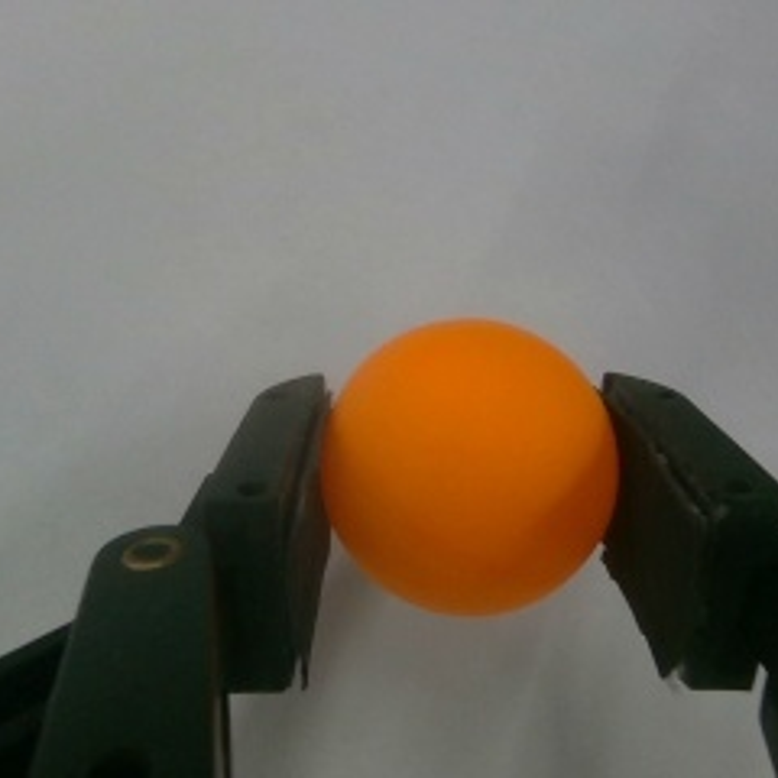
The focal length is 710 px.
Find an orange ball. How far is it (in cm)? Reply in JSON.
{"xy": [468, 465], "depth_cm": 7.3}
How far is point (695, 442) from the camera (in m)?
0.07
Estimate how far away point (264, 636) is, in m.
0.07
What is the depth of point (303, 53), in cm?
19.9
